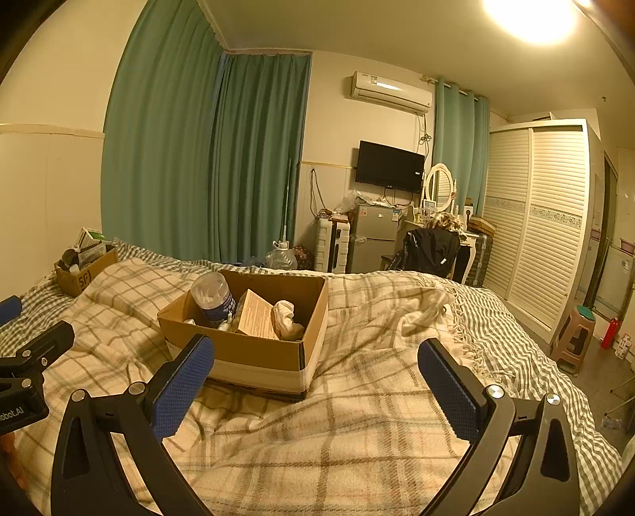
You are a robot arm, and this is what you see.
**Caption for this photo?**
Gripper over a bed in a cluttered bedroom

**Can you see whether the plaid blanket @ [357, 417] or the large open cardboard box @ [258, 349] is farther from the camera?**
The large open cardboard box.

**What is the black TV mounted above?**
The black TV is above a small grey fridge.

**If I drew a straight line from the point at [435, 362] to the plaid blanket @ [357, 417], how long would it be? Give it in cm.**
14 cm.

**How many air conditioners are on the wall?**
There is one air conditioner on the wall.

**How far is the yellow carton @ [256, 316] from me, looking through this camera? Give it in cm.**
37 cm.

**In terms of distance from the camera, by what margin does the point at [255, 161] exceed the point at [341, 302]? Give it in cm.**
179 cm.

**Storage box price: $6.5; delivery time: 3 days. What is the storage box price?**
The storage box price is $6.5.

